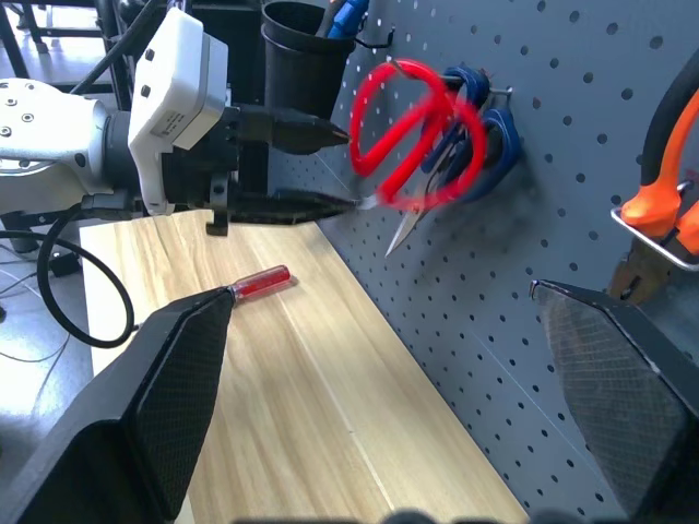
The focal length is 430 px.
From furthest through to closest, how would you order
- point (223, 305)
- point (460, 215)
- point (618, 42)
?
point (460, 215)
point (618, 42)
point (223, 305)

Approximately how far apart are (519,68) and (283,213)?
17.3 centimetres

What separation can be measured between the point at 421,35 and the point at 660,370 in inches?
13.29

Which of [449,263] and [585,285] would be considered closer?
[585,285]

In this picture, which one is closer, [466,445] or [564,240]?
[564,240]

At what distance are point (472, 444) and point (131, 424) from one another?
0.361 m

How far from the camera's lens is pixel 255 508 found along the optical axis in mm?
309

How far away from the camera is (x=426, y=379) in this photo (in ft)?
1.356

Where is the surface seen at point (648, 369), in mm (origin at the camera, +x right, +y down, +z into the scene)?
(48, 17, 66)

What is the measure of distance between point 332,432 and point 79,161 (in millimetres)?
274

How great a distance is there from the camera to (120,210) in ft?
0.816

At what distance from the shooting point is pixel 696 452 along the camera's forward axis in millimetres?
60

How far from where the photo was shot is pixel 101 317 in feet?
1.423

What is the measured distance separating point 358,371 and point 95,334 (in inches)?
10.25

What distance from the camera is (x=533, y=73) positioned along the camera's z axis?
25.7 cm

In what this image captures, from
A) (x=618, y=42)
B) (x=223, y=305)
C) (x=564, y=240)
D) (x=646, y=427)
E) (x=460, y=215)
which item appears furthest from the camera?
(x=460, y=215)

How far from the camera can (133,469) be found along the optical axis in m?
0.063

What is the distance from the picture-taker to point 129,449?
0.061m

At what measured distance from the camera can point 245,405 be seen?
1.224 feet

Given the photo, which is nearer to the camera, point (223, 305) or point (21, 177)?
point (223, 305)

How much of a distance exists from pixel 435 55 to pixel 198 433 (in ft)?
1.077

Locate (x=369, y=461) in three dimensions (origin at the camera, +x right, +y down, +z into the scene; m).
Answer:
(0.021, 0.161, 0.347)

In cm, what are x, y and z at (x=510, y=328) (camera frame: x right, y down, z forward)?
(12.9, 5.1, 33.1)
